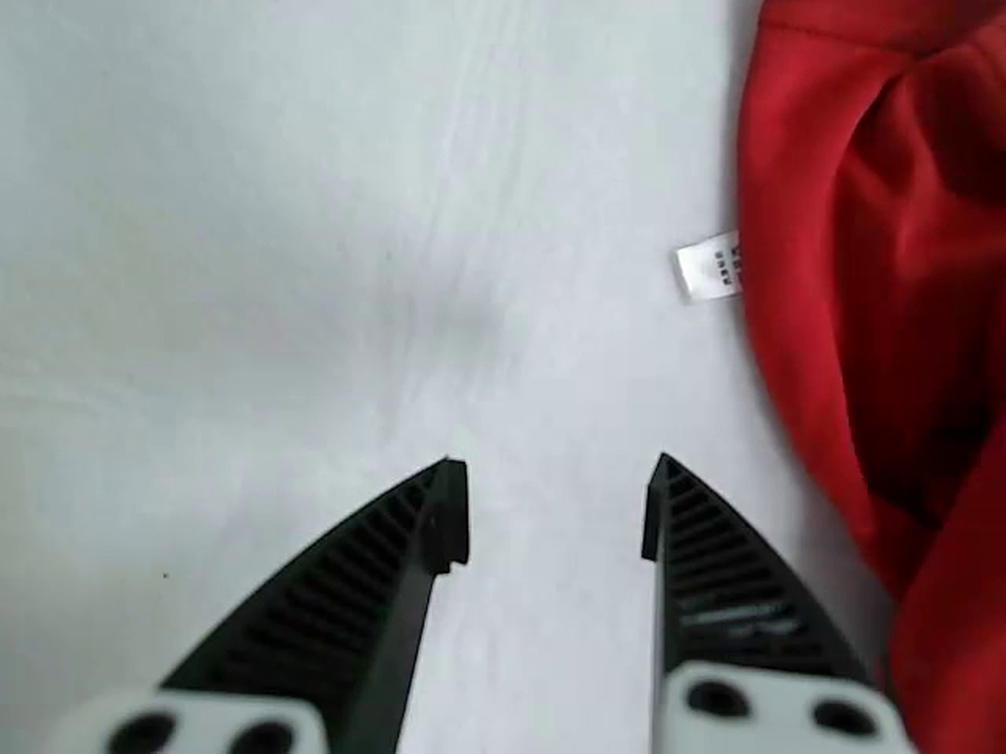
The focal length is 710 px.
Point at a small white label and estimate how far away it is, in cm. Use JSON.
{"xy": [711, 267], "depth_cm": 18.5}
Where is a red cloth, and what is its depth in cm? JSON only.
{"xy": [881, 236], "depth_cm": 18.0}
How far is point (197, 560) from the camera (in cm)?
18.4
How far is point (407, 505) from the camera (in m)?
0.117
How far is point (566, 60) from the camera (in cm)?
18.6
